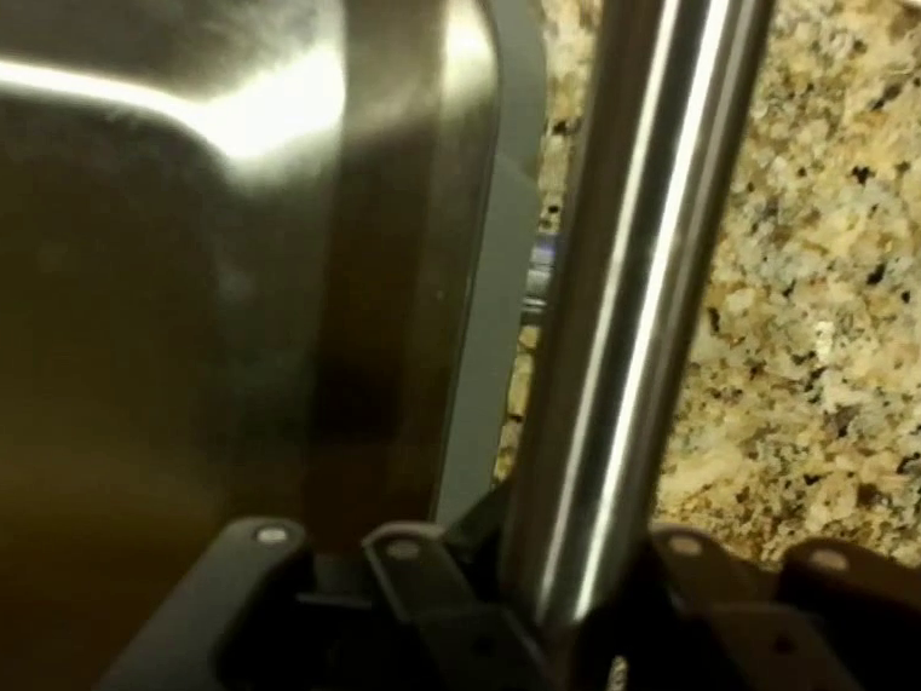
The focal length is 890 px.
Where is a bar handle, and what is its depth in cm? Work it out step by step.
Position in the image: (635, 278)
Endpoints: (549, 311), (688, 337)
Size in pixels = sqrt((688 - 549)^2 + (337 - 311)^2) = 141 px
Physical size: about 1.8 cm
Distance from the camera = focal length * physical size / size in pixels = 890 * 1.8 / 141 = 11.4 cm
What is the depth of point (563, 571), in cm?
12.1
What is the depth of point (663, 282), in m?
0.110
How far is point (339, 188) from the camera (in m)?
0.165
